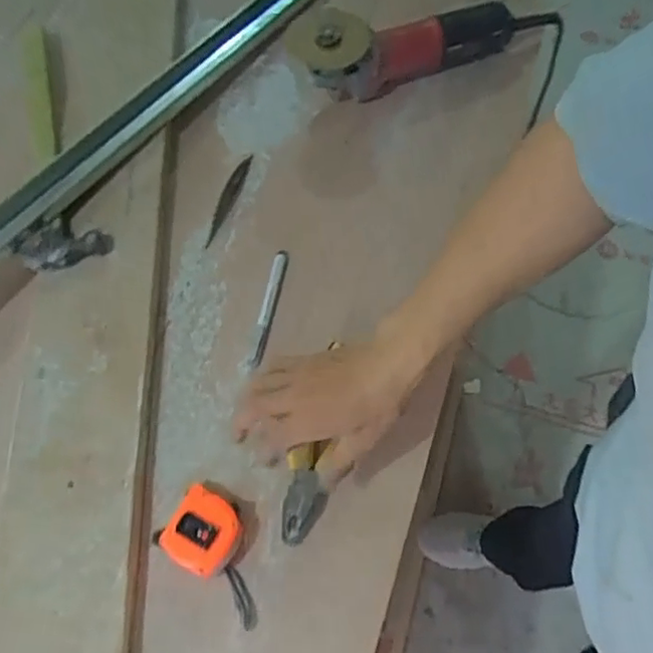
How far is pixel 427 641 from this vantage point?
1.21m

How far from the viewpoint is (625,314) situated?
54.80 inches

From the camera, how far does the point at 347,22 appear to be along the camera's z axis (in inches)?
26.65

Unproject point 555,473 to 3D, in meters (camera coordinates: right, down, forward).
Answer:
(0.466, 0.300, 1.286)

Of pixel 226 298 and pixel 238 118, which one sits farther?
pixel 238 118

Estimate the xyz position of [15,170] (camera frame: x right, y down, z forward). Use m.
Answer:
(-0.377, -0.190, 0.765)

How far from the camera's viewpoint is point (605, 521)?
40.1cm

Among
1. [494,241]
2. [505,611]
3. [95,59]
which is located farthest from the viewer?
[505,611]

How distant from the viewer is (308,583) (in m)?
0.56

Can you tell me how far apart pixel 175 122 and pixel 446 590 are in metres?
0.99

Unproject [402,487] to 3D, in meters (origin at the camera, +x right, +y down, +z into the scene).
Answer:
(0.069, 0.148, 0.577)

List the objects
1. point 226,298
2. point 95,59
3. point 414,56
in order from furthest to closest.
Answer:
point 95,59
point 414,56
point 226,298

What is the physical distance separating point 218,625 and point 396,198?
47.7 centimetres

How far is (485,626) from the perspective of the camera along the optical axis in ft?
3.96

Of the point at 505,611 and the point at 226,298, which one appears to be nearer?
the point at 226,298

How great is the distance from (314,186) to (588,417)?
931mm

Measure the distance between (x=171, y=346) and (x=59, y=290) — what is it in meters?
0.12

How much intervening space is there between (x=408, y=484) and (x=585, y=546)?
16.7 cm

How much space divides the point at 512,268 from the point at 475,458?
0.95 meters

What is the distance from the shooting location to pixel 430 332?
1.576 ft

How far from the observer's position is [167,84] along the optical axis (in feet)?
2.37

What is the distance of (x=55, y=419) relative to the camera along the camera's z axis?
0.60m
